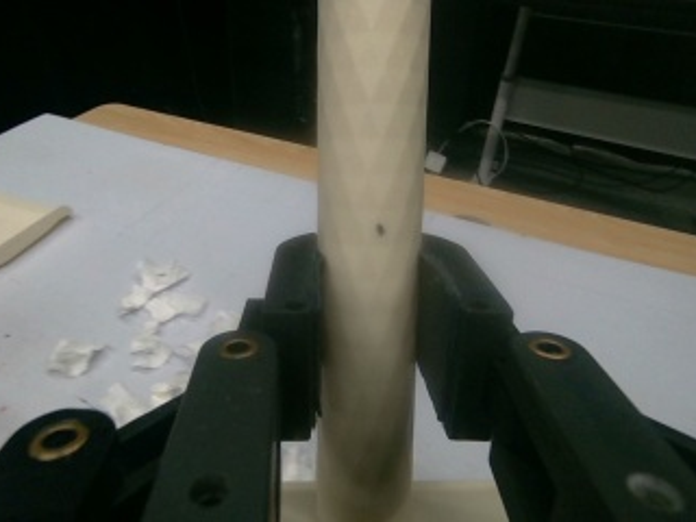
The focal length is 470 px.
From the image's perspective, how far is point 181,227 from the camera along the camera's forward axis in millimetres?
414

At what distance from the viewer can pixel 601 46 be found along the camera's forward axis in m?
1.371

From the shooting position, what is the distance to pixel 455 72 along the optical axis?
164.9 centimetres

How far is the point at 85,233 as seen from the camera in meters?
0.403

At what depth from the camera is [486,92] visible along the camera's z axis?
1611 mm

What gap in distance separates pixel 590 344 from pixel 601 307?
0.133ft

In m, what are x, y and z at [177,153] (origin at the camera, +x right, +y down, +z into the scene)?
(-0.189, -0.119, 0.513)

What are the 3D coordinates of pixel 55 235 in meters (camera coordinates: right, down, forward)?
(-0.255, -0.022, 0.399)

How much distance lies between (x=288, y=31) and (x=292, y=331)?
5.763 feet

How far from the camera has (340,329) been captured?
0.094 meters

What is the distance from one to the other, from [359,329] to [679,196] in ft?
6.487

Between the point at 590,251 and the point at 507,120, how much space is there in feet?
4.457

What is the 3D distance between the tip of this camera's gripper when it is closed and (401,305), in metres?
0.020

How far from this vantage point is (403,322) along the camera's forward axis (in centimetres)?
9.5

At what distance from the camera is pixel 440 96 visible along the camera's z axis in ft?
5.711

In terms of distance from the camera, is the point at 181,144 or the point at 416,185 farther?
the point at 181,144

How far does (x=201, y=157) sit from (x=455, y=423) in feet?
1.583

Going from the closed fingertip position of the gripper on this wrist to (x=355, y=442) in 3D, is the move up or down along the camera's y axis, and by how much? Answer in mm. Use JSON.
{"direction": "down", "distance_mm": 29}

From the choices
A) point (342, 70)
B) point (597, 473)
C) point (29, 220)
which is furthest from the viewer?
point (29, 220)

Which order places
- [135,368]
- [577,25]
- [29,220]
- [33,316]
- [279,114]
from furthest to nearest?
[279,114]
[577,25]
[29,220]
[33,316]
[135,368]

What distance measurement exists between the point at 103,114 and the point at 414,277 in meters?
0.660

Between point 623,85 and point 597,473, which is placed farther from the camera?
point 623,85

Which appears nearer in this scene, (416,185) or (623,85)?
(416,185)

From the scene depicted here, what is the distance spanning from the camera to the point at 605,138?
5.005 ft

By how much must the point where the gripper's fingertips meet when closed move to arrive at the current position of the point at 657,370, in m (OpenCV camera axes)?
(0.196, 0.062, 0.199)

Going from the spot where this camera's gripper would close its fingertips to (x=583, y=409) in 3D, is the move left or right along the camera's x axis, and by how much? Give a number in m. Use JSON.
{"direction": "right", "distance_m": 0.026}

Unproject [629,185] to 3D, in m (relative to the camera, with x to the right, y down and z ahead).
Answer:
(1.013, -0.271, 1.740)
